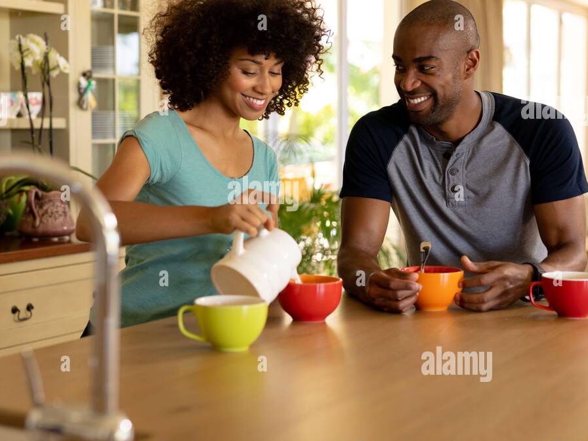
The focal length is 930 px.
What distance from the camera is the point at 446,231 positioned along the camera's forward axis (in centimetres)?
210

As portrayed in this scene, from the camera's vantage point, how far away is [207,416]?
3.51 ft

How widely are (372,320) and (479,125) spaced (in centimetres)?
67

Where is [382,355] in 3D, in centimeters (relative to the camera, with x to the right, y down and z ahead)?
(13, 20, 137)

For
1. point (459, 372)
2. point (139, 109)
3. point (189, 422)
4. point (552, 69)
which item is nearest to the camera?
point (189, 422)

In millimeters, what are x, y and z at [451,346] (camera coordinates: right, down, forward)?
(238, 191, 1410)

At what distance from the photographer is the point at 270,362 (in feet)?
4.36

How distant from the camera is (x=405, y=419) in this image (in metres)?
1.07

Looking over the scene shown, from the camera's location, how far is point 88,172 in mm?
3558

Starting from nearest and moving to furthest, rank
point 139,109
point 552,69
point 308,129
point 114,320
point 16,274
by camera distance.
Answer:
point 114,320 → point 16,274 → point 139,109 → point 308,129 → point 552,69

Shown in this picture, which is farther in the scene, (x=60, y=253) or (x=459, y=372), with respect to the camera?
(x=60, y=253)

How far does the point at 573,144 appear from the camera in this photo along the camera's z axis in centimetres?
204

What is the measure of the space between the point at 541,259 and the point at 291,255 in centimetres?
86

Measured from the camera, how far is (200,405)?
43.7 inches

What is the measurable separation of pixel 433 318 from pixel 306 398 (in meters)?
0.55

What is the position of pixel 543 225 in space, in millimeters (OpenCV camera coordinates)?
(539, 11, 2031)

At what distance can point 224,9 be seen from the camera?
6.17 feet

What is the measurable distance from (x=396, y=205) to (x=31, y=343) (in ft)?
4.59

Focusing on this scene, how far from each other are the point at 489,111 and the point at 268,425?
1.27 m

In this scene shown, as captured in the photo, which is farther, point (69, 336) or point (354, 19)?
point (354, 19)

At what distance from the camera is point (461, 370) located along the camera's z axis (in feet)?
4.27

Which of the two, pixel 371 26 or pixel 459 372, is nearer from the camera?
pixel 459 372

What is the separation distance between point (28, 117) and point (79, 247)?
0.65 m
